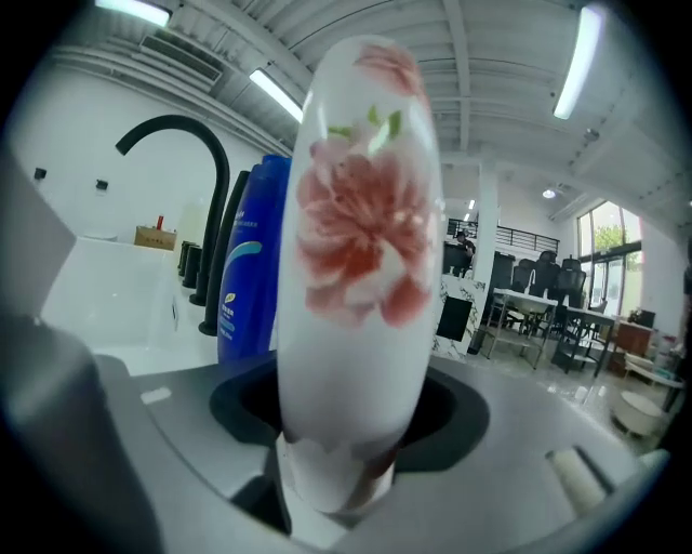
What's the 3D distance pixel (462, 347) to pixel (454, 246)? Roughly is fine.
1387 mm.
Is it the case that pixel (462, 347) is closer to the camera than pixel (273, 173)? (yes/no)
No.
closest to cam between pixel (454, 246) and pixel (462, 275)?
Pixel (462, 275).
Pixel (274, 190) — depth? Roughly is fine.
105 mm.
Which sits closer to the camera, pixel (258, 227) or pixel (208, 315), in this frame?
Pixel (258, 227).
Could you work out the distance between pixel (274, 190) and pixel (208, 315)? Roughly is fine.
167 mm.
